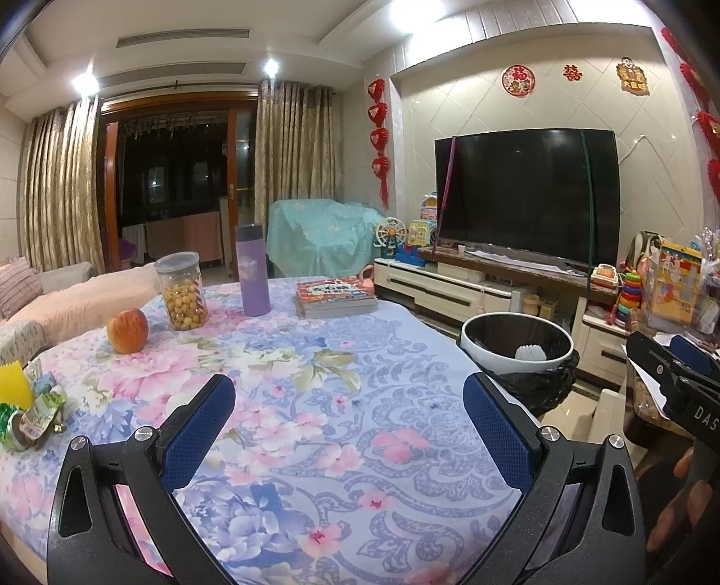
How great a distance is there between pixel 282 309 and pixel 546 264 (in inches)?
53.78

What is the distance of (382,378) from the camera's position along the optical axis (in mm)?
349

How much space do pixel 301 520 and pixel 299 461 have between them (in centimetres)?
6.7

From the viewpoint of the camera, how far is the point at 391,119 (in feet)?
6.589

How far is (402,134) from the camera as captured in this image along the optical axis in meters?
2.071

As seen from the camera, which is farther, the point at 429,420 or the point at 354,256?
the point at 354,256

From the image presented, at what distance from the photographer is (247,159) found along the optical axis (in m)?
2.603

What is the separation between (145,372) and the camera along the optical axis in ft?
1.103

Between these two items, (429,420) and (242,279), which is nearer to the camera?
(429,420)

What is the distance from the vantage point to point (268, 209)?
8.641ft

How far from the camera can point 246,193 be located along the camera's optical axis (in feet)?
8.795

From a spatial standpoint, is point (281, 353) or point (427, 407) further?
point (281, 353)

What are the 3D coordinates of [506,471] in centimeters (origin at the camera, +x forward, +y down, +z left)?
(6.3, 5.4, -5.0)

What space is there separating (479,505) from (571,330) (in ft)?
4.564

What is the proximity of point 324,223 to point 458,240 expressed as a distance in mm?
1112

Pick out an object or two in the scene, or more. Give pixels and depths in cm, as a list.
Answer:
- purple bottle (253, 275): 55.5 cm
- apple (128, 330): 38.3 cm
- floral table (315, 405): 30.1 cm

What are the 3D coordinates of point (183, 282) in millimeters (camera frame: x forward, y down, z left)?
(488, -27, 324)

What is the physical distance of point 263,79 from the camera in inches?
84.61
